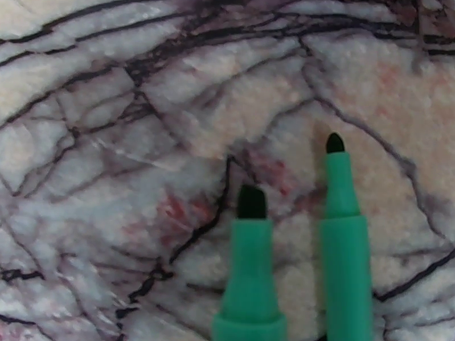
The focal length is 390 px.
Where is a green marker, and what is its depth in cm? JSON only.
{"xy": [344, 229], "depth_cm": 10.8}
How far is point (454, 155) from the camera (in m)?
0.126
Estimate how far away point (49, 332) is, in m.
0.109
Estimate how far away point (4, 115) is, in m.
0.118
